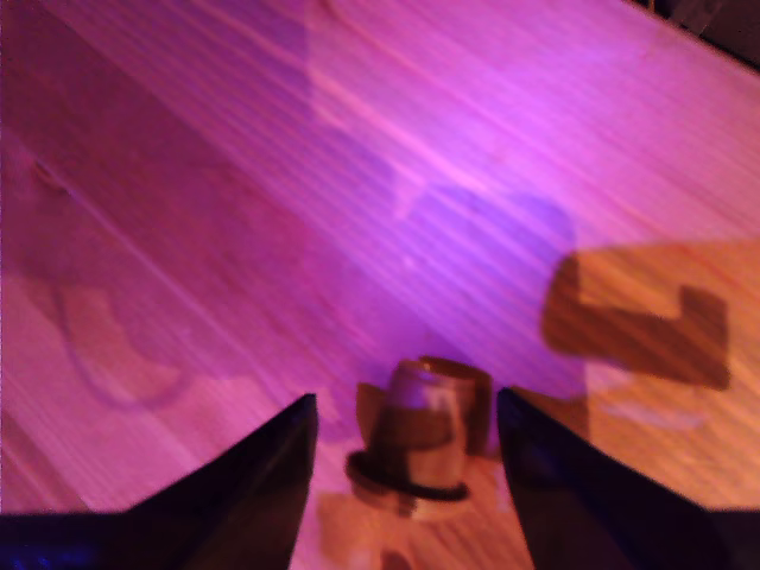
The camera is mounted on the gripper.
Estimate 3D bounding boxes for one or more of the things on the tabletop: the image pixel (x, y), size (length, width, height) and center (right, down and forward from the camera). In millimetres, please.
- brown plastic cup: [418, 438], [27, 24, 18], [11, 34, 135] mm

